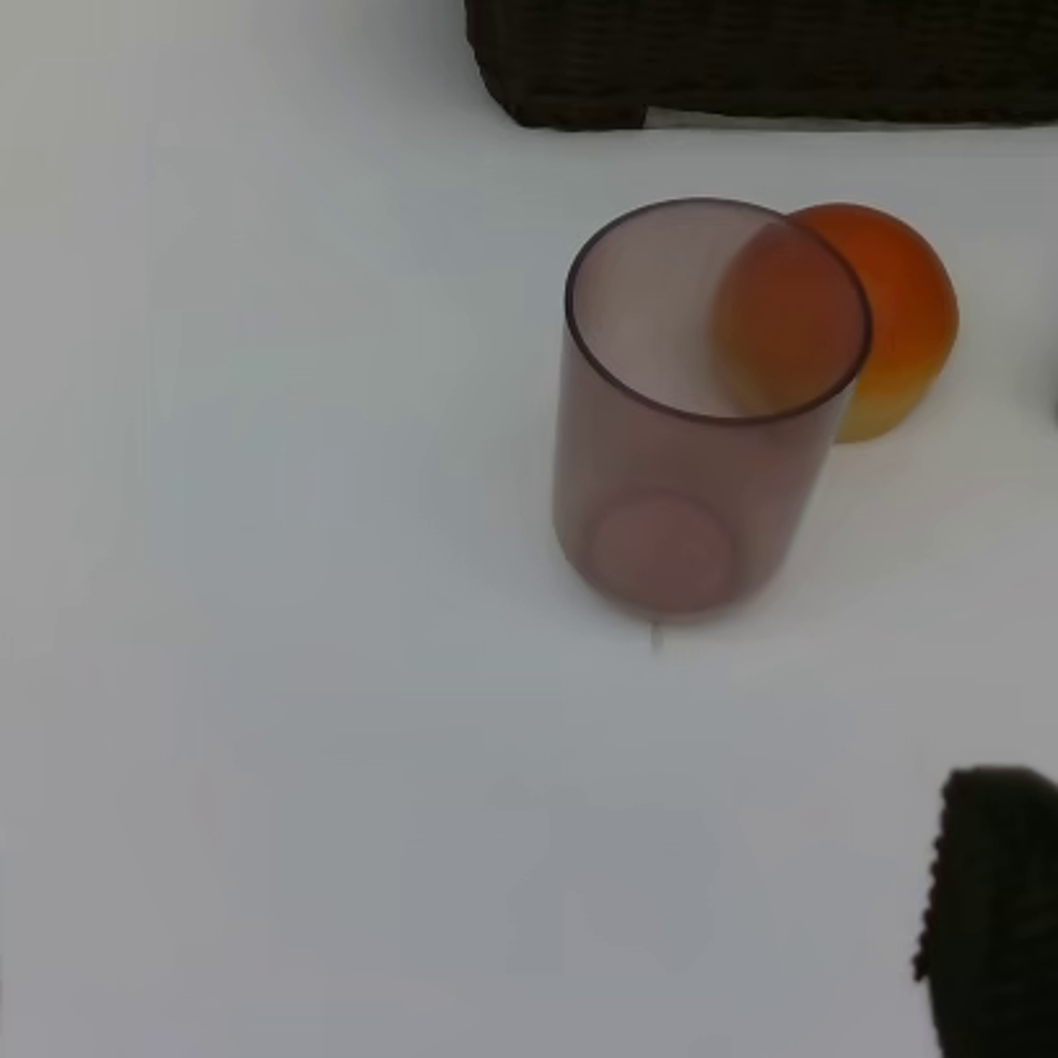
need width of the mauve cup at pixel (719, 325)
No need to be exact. 6 centimeters
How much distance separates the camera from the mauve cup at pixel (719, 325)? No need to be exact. 41 centimeters
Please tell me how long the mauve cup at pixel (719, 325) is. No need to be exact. 11 centimeters
